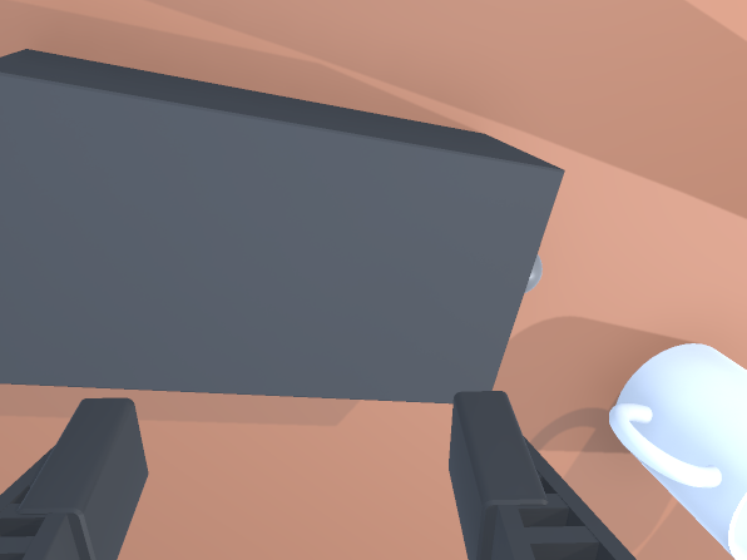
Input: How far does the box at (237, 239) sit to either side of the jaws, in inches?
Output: 1.0 in to the left
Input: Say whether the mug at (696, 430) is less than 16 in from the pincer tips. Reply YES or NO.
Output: YES
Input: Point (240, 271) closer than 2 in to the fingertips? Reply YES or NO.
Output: NO
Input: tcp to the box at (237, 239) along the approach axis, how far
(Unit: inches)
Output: 3.8 in
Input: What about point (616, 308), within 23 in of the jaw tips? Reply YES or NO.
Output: YES
